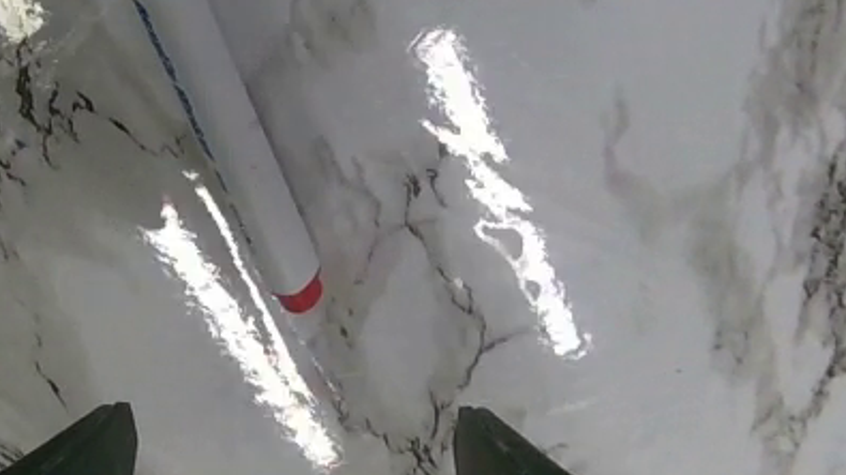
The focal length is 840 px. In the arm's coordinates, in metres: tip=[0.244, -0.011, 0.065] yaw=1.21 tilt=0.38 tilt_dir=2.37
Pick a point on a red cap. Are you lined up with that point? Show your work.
Red cap: pixel (303, 302)
Spot straight below the gripper: (266, 296)
Gap right in the image ≈ 0.008 m
Gap up in the image ≈ -0.002 m
Image right, in the arm's axes = (cos(yaw), sin(yaw)) = (cos(1.21), sin(1.21)) = (0.353, 0.936)
Image up, in the arm's axes = (-sin(yaw), cos(yaw)) = (-0.936, 0.353)
Move = gap right × image right + gap up × image up = 0.008 × (0.353, 0.936) + (-0.002) × (-0.936, 0.353) = (0.005, 0.007) m
Target = tip + move = (0.244, -0.011) + (0.005, 0.007) = (0.249, -0.004) m
Distance to move = √(0.005² + 0.007²) = 0.009 m
Lined up (within 0.02 m)? 0.009 < 0.02, so yes
